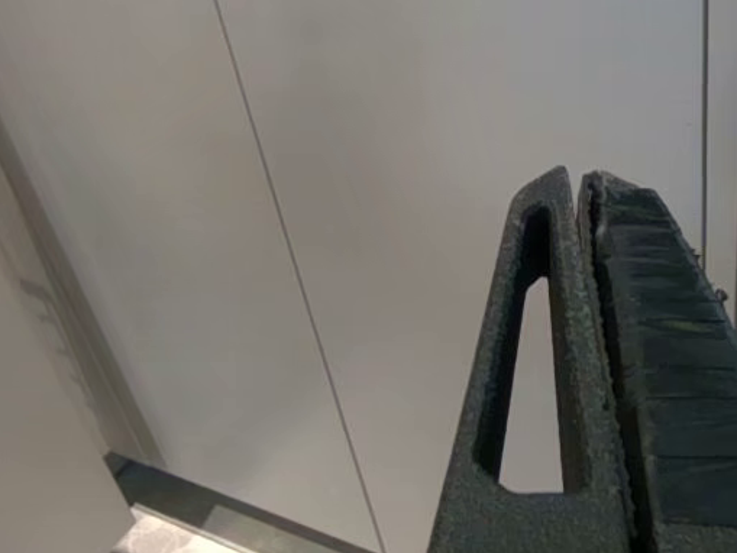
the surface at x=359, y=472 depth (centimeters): 84.8
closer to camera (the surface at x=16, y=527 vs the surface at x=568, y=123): surface at x=568, y=123
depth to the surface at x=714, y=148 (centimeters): 47.4
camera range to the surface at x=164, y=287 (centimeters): 83.2
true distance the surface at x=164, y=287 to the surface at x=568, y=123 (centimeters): 43.9
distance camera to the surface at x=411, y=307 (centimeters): 67.4
